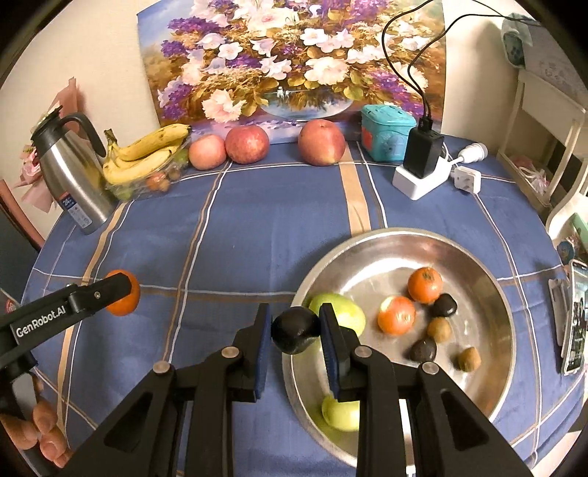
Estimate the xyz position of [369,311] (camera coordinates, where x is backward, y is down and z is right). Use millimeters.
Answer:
(-203, 57, 73)

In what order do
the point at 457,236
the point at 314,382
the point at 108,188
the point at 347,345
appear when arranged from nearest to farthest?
the point at 347,345, the point at 314,382, the point at 457,236, the point at 108,188

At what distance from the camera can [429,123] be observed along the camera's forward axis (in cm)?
21.3

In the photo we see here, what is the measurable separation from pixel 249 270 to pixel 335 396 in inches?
7.40

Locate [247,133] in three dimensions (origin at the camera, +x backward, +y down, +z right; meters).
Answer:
(-0.329, -0.197, -0.076)

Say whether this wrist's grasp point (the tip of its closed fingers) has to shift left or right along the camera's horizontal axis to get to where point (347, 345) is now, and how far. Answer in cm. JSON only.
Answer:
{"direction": "right", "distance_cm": 2.1}

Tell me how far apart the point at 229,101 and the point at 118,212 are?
30.8cm

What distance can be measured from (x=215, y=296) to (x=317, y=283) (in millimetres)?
111

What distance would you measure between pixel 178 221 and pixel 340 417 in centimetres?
31.5

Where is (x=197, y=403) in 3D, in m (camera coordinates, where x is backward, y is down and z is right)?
(-0.051, 0.045, -0.028)

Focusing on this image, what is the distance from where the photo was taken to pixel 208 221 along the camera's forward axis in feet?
0.963

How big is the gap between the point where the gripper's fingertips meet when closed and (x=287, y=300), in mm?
89

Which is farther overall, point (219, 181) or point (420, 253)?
point (219, 181)

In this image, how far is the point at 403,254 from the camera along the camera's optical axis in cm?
22.0

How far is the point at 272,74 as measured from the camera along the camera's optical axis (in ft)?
0.990

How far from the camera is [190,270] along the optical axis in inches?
9.89

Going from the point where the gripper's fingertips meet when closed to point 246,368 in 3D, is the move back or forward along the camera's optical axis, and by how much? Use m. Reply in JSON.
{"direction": "back", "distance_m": 0.057}

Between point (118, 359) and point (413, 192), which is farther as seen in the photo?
point (413, 192)

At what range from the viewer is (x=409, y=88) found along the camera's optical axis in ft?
0.958

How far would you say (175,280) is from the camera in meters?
0.244

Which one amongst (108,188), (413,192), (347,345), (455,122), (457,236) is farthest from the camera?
(455,122)

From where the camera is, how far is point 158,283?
0.245 meters

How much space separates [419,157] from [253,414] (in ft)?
1.135

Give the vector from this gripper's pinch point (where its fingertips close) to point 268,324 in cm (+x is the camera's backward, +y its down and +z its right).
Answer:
(2.4, -0.1, -1.3)

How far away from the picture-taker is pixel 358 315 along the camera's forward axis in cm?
17.3

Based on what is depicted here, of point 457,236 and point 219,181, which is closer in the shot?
point 457,236

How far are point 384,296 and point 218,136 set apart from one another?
371 mm
